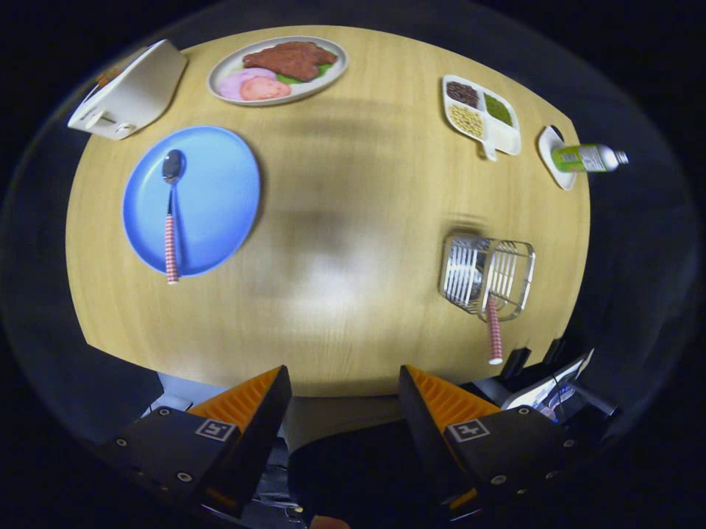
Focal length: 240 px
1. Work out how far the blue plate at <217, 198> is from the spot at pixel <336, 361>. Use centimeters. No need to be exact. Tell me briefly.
My estimate is 30 cm.
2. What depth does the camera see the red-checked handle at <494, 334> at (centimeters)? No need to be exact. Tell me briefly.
Its depth is about 20 cm.
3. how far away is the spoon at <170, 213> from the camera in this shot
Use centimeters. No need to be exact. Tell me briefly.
That's 23 cm.
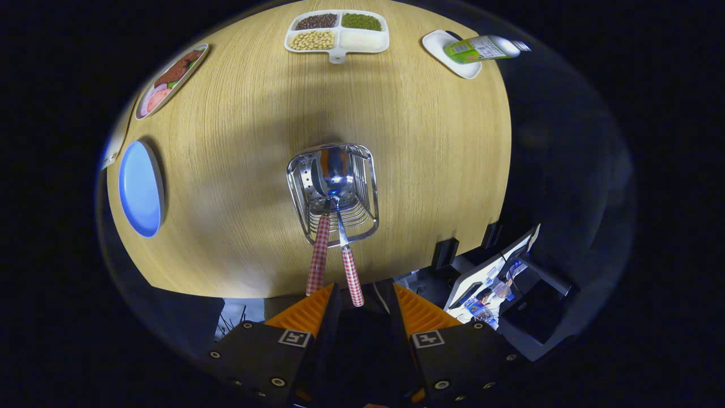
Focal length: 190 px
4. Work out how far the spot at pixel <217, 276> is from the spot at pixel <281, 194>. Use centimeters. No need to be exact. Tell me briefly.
My estimate is 25 cm.
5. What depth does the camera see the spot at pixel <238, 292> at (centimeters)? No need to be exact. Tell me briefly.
Its depth is about 29 cm.
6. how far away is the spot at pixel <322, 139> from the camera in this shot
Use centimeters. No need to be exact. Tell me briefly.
That's 23 cm.
